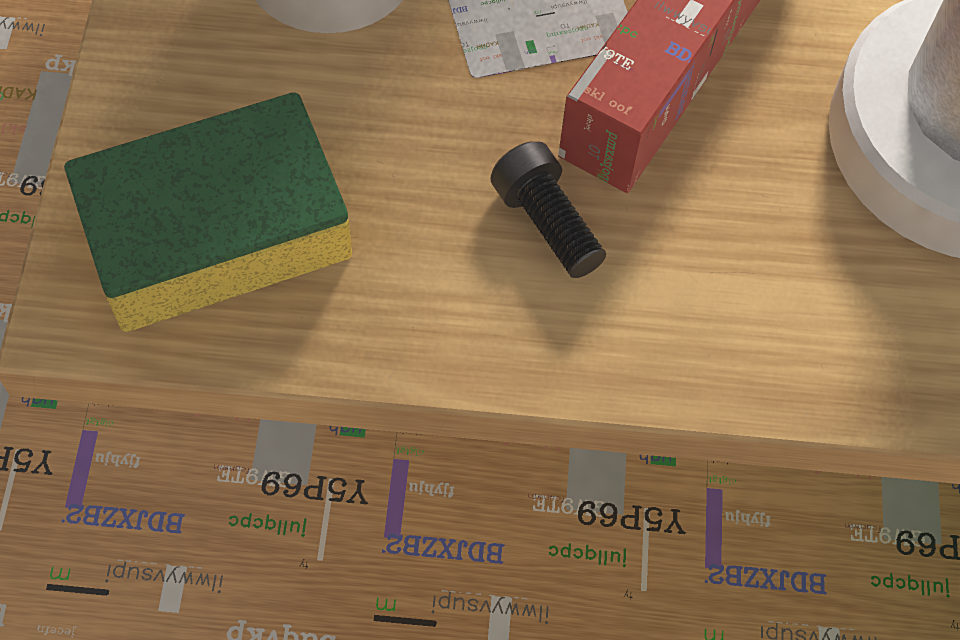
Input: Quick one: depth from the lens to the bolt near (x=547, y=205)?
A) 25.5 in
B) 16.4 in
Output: A
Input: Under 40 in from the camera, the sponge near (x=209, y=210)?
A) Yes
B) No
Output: A
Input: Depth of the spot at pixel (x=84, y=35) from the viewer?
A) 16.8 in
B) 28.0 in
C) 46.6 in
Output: B
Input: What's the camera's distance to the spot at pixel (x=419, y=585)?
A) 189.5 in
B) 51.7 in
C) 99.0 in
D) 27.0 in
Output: B
